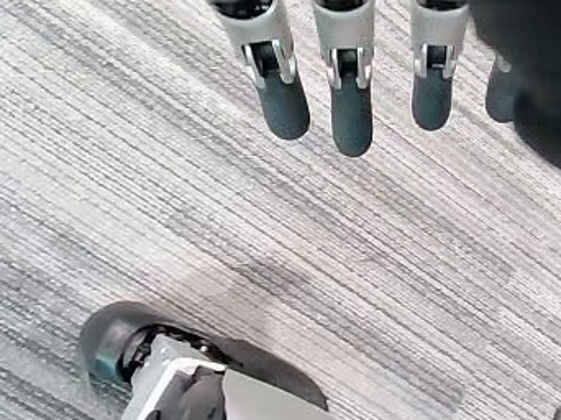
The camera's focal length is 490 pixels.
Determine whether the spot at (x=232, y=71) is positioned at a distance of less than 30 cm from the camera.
no
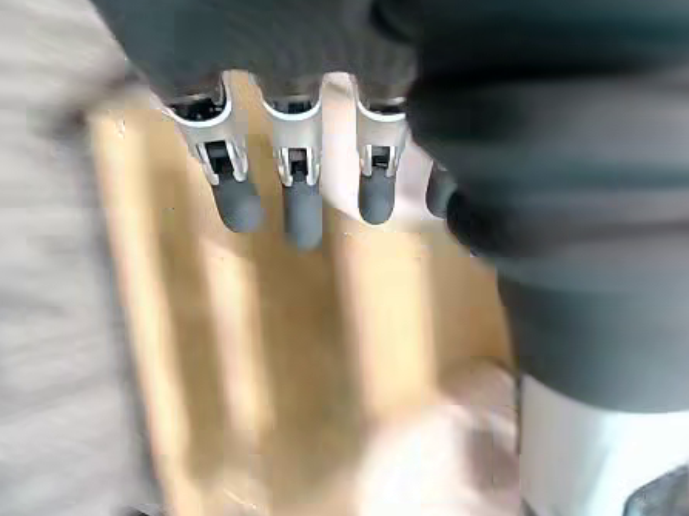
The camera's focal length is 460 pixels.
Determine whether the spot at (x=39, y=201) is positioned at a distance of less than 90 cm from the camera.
yes
